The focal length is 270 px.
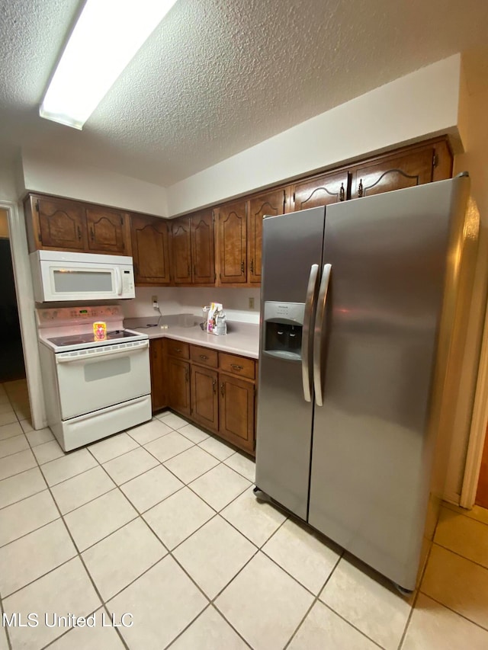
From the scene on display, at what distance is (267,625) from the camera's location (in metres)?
1.09

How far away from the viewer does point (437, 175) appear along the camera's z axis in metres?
1.37

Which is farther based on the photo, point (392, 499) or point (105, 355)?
point (105, 355)

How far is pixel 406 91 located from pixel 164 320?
2.93 m

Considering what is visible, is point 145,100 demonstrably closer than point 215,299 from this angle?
Yes

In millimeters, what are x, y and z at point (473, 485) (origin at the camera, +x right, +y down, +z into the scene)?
(1442, 1008, 1687)

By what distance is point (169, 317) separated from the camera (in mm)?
3426

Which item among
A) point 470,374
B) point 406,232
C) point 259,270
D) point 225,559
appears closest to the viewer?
point 406,232

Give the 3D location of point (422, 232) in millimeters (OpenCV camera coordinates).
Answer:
(654, -340, 980)

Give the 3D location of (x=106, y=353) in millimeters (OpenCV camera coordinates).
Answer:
(-1154, 237, 2246)

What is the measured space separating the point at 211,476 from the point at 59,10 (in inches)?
99.7

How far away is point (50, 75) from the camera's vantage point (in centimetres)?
137

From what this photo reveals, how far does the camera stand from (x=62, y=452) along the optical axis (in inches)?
86.5

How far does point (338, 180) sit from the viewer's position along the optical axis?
5.48 feet

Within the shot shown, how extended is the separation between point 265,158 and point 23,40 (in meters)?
1.40

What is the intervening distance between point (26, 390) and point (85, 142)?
10.1 ft

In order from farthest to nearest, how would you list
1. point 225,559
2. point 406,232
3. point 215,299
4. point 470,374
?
1. point 215,299
2. point 470,374
3. point 225,559
4. point 406,232

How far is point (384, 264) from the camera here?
1075 mm

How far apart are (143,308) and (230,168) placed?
6.07 ft

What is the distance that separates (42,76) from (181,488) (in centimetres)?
251

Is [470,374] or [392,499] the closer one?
[392,499]

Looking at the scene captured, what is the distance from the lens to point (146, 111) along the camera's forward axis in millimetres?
1660

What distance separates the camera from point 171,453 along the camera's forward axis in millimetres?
2178
